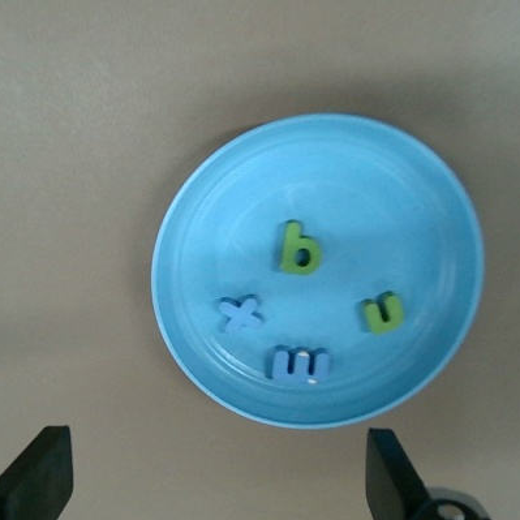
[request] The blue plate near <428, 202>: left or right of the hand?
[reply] Right
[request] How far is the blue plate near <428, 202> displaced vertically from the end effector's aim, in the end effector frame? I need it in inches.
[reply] 3.5 in up
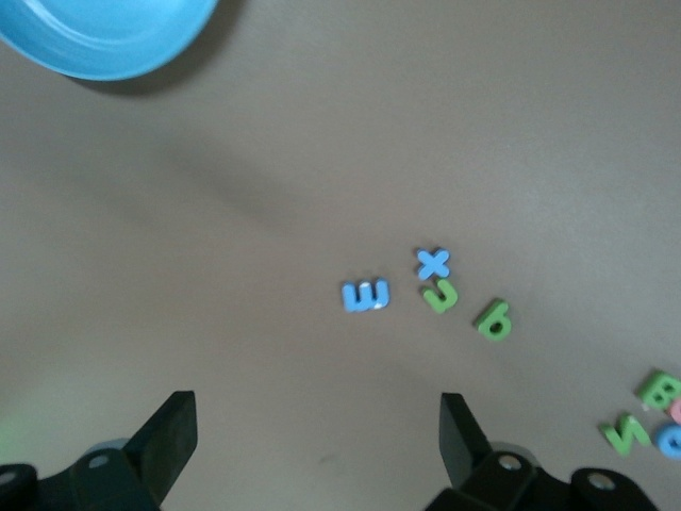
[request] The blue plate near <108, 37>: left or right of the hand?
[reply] Left
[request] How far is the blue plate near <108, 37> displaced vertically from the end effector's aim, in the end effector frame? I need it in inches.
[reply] 8.3 in up
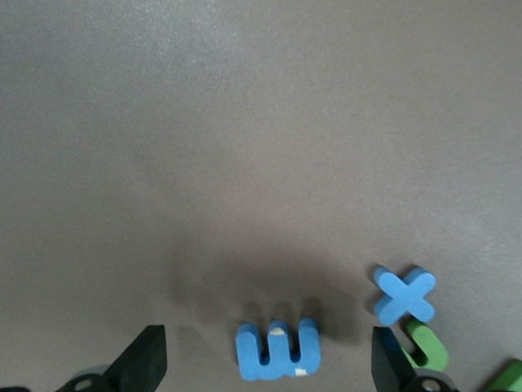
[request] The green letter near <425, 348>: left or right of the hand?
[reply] Right
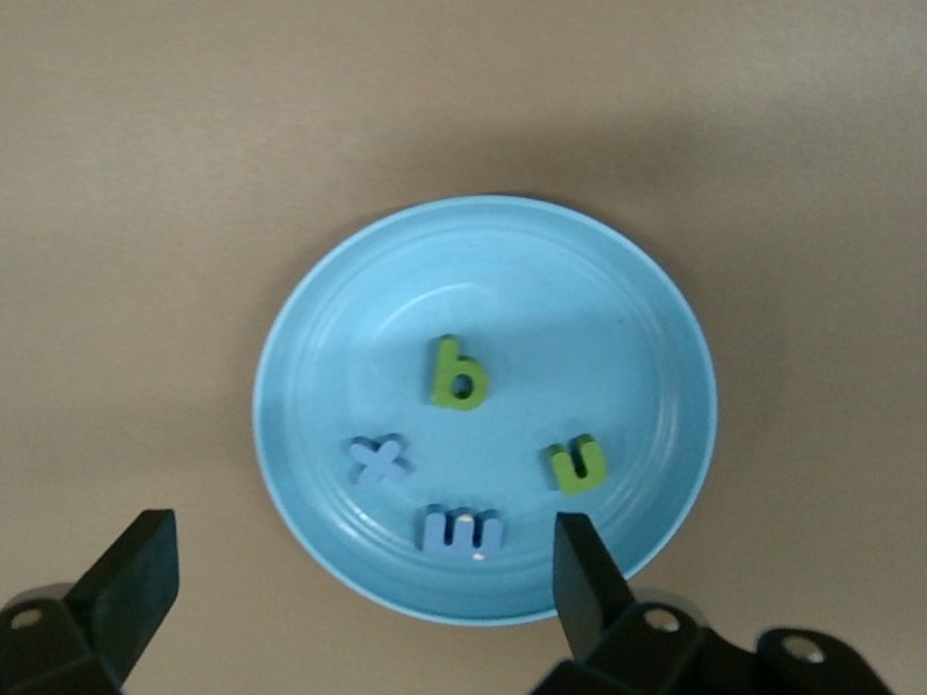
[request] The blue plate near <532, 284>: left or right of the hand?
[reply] Right
